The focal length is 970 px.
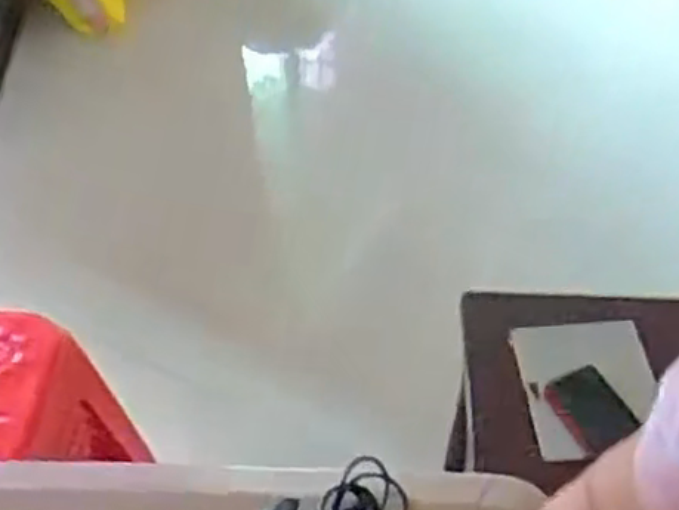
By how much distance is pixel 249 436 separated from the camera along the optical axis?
192.1 cm

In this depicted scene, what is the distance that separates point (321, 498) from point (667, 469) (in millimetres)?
396

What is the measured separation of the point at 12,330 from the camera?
1.070 m

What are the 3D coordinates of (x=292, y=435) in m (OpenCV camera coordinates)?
(-0.092, 0.351, 1.885)

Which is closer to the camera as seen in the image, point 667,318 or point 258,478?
point 258,478

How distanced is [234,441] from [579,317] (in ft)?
2.797

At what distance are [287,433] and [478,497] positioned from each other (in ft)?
3.781

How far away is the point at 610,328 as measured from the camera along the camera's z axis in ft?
4.126

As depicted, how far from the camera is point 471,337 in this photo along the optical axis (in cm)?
131.8

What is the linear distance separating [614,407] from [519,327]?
0.161 m

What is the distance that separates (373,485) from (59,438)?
44.3 centimetres

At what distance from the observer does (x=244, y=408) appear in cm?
190.4

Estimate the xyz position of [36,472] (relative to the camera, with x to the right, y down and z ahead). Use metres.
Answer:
(-0.247, 0.177, 0.786)

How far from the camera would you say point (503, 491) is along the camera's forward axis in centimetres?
76.5

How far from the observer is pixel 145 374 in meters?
1.958

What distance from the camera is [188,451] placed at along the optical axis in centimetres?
193.9

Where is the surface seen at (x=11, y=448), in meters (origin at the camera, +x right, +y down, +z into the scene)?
(-0.348, 0.206, 1.025)

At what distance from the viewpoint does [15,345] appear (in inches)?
41.52

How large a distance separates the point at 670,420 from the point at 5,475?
0.569m
